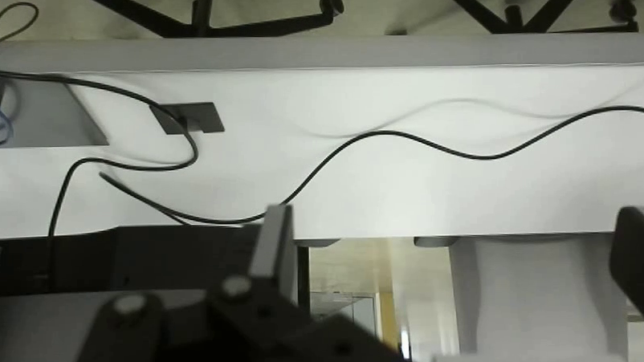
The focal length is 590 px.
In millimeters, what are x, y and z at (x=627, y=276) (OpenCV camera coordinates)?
(80, 25, 154)

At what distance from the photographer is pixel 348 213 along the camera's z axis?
41.60 inches

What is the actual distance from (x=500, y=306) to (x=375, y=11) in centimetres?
92.0

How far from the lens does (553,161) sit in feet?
2.818

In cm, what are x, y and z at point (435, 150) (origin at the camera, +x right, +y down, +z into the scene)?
(15.9, -4.3, 81.7)

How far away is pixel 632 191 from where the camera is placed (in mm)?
976

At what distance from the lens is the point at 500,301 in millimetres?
1440

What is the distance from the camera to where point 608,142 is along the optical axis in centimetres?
79.7

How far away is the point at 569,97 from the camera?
2.248 ft

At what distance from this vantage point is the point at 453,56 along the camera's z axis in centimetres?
61.9

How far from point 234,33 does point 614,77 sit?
1.239 meters

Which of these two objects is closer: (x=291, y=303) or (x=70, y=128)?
(x=291, y=303)

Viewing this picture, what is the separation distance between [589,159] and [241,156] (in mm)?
505

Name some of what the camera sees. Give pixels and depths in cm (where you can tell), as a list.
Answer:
- black cable (381, 133)
- floor (373, 1): 171.6 cm

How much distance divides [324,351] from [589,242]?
62.17 inches

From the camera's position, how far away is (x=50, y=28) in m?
1.690

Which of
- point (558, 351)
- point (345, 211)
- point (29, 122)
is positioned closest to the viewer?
point (29, 122)
